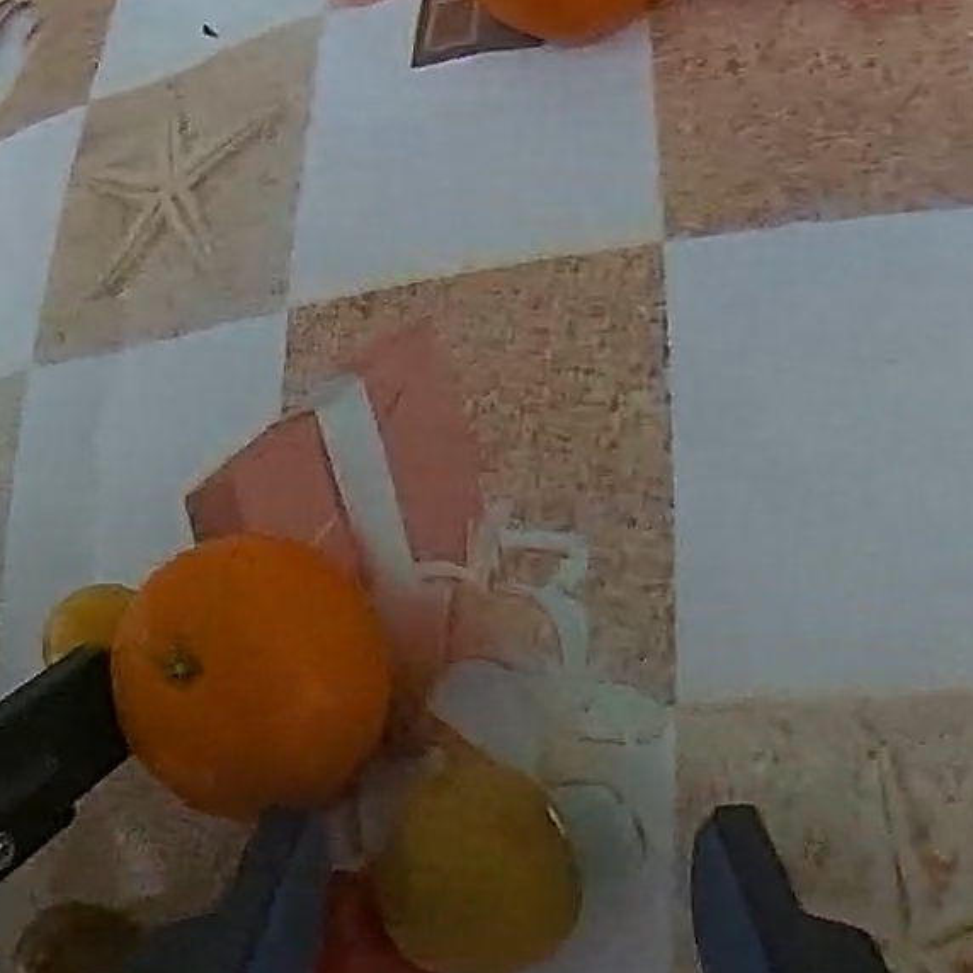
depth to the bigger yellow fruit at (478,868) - 5in.
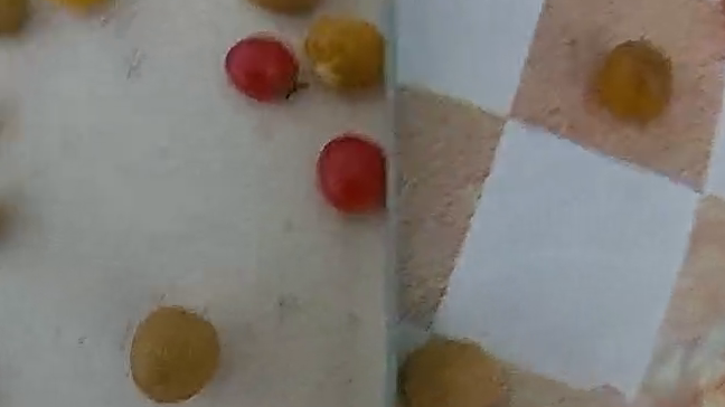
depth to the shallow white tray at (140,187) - 8in.
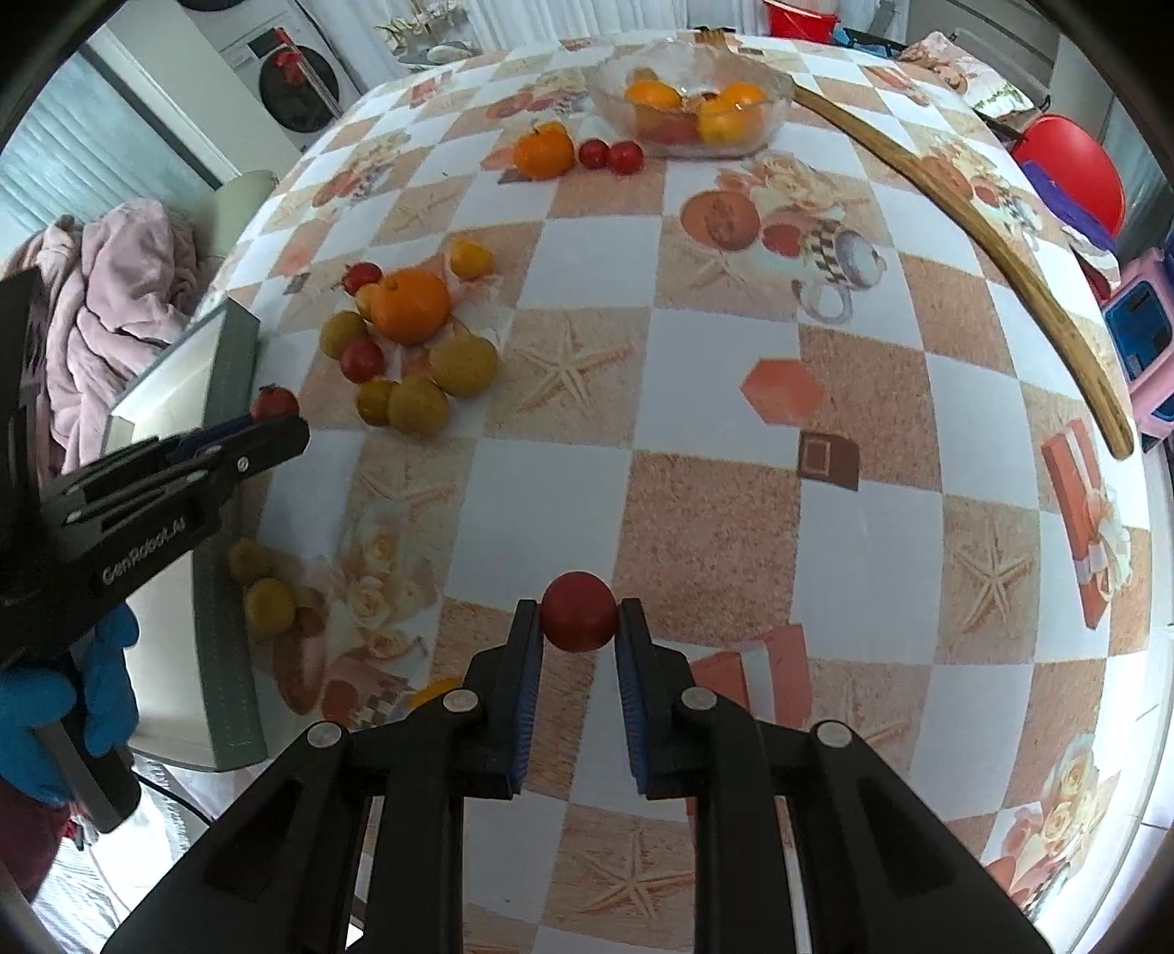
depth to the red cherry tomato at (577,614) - 4in.
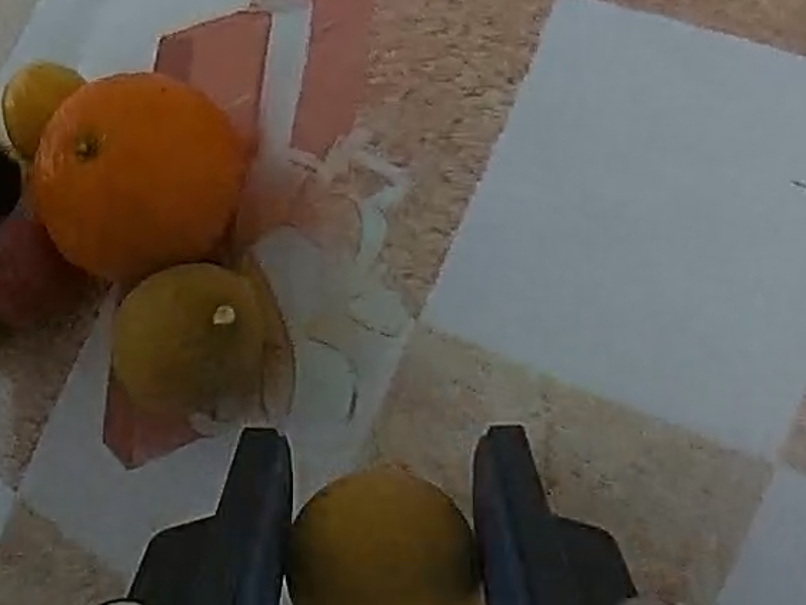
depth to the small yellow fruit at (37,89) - 7in.
